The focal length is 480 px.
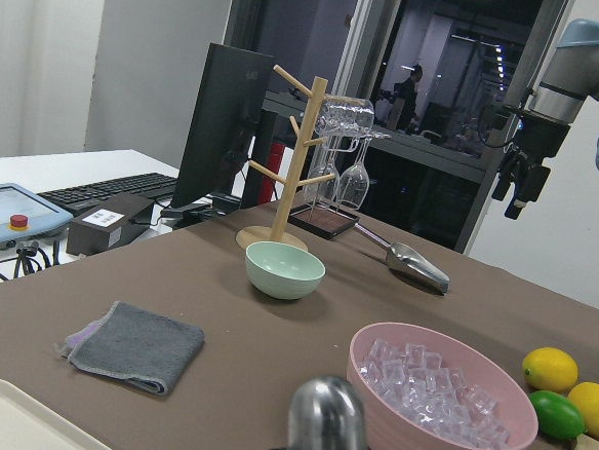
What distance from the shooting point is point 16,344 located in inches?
20.09

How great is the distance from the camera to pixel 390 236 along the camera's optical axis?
4.116 ft

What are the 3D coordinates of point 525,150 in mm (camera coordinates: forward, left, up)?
(734, -347, 114)

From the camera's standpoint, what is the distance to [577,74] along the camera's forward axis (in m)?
0.680

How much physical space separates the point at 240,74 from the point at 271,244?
1.353 feet

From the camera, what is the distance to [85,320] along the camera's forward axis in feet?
1.908

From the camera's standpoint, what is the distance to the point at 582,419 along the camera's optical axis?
606 mm

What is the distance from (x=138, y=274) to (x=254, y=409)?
0.989ft

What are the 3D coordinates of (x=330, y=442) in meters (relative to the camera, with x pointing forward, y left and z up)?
(0.142, -0.009, -0.064)

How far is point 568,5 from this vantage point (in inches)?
80.00

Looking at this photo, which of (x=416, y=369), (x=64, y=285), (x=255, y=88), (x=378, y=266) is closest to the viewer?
(x=416, y=369)

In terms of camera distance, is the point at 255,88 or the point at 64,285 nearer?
the point at 64,285

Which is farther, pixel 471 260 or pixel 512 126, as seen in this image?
pixel 471 260

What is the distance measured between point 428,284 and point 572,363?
0.318 meters

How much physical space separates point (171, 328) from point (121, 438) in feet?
0.565

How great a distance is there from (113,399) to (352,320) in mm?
399

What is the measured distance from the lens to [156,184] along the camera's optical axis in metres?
1.372

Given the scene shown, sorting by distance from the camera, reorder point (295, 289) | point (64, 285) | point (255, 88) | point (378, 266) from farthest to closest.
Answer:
point (255, 88) → point (378, 266) → point (295, 289) → point (64, 285)

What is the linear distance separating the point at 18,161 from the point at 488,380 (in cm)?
130.7

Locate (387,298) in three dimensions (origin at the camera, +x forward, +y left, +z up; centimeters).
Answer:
(88.2, -16.2, -13.5)

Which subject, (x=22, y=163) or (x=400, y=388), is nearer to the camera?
(x=400, y=388)

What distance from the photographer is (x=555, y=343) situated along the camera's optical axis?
906 mm

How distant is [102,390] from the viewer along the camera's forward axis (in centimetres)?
48.4
